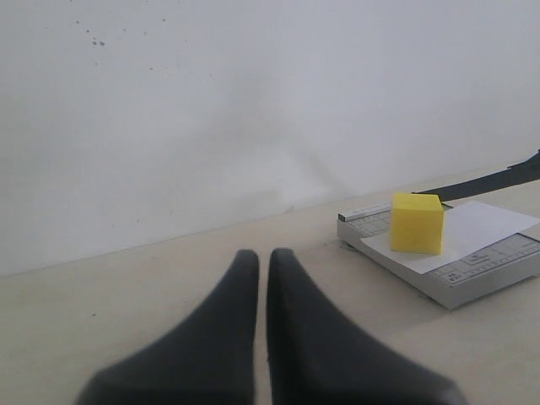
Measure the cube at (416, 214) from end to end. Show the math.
True size: about 7.7 cm
Edges: (415, 251), (418, 194)
Size in pixels = sqrt((418 - 415)^2 + (251 - 194)^2) = 57 px
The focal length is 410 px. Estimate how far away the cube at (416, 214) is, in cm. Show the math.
Depth = focal length * true size / size in pixels = 410 * 7.7 / 57 = 55.4 cm
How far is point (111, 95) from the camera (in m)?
0.615
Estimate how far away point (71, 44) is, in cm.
58.0
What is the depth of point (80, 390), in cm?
41.0
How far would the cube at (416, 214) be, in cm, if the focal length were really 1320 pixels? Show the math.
Depth = focal length * true size / size in pixels = 1320 * 7.7 / 57 = 178.3 cm
